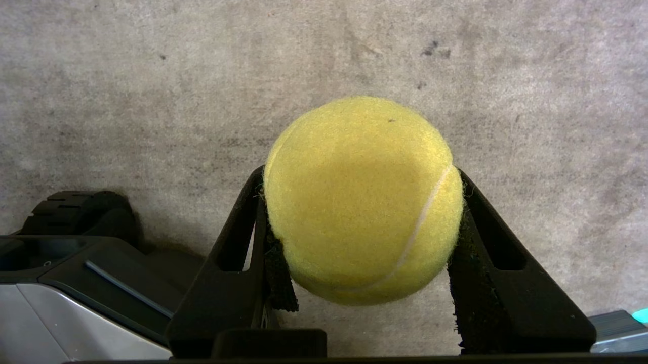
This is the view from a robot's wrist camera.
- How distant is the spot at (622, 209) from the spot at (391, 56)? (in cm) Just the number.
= 39.9
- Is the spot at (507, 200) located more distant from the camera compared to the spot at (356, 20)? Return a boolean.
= True
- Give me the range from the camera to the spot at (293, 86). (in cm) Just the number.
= 42.3
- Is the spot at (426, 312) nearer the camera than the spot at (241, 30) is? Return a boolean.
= False
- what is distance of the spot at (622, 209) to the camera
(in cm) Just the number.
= 46.4
